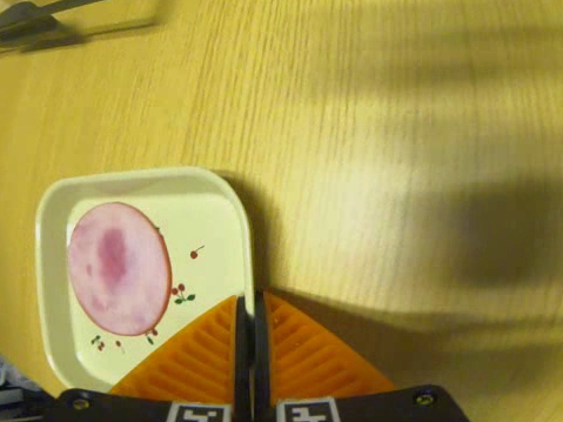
Distance of the spot at [305, 126] relative to the white square plate located at [149, 182], in centimeters? Reply in plain English. -> In the real scene, the white square plate located at [149, 182] and the spot at [305, 126] are separated by 7.5 cm, point to point.
Would you say the white square plate located at [149, 182] lies more than 40 cm from where the camera is? (yes/no) -> no
Which is more close to camera, the spot at [315, 352] or the spot at [344, 281]? Reply in plain English. -> Measured from the camera, the closer of the spot at [315, 352] and the spot at [344, 281] is the spot at [315, 352].
In this image, which is closer: the spot at [455, 320] or the spot at [305, 126]? Reply in plain English. -> Depth-wise, of the spot at [455, 320] and the spot at [305, 126], the nearer is the spot at [455, 320].
How far is the spot at [455, 320] from the spot at [315, 352], in centimeters? Reply in plain English. -> A straight line from the spot at [455, 320] to the spot at [315, 352] would be 5.8 cm long.
distance camera the spot at [46, 128]
Report lengths in centimeters. Reply in plain English. -> In camera coordinates, the spot at [46, 128] has a depth of 22.0 cm.
If you measured straight from the spot at [111, 31] to the spot at [46, 128] with a ruler, what would you get, in centimeters? Reply in plain English. -> The straight-line distance between the spot at [111, 31] and the spot at [46, 128] is 9.1 cm.
Tell me the distance from the viewpoint to the spot at [111, 31]. Report lengths in centimeters. Reply in plain English. -> The camera is separated from the spot at [111, 31] by 20.2 cm.
